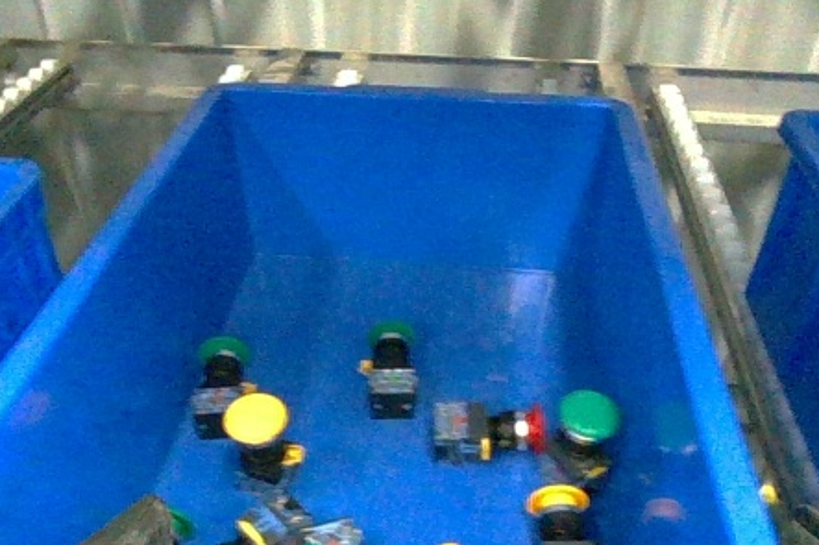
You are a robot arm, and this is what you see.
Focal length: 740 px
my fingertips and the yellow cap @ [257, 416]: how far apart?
About 15.9 in
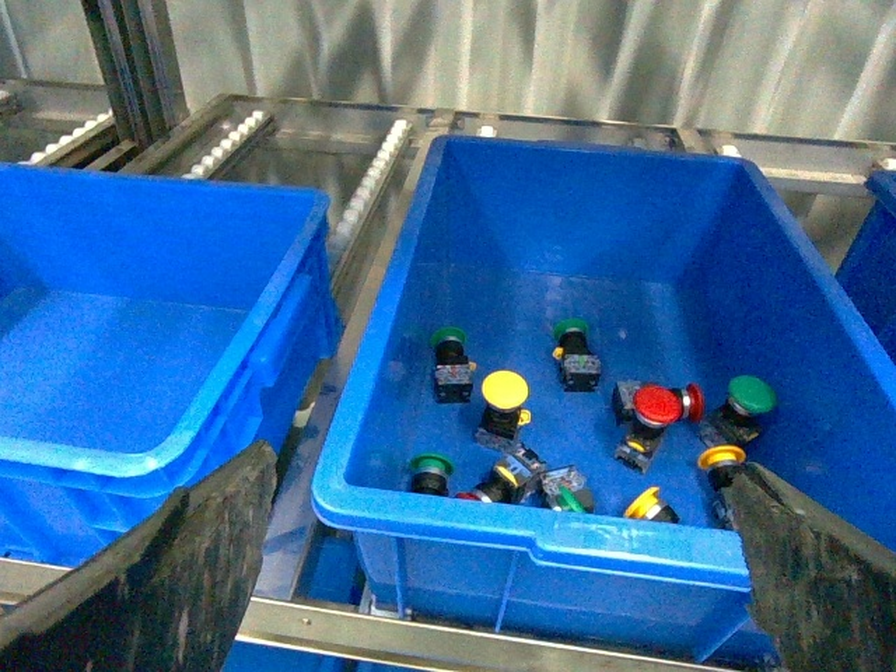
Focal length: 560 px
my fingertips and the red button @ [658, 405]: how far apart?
About 17.0 in
